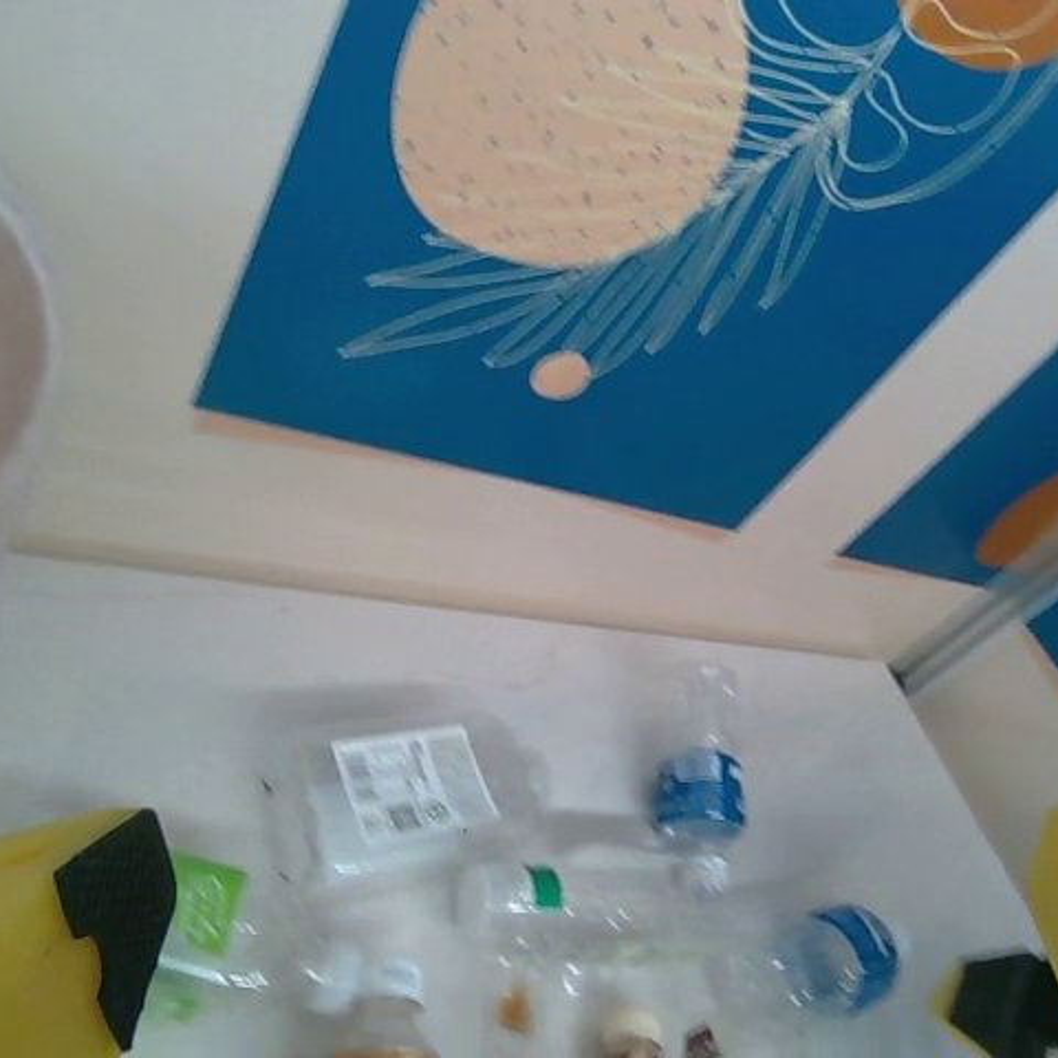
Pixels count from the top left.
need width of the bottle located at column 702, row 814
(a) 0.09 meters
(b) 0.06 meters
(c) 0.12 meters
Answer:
b
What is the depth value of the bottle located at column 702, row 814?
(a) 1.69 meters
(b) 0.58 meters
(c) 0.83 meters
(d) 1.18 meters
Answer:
b
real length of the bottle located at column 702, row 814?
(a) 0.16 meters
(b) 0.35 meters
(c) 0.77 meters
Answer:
a
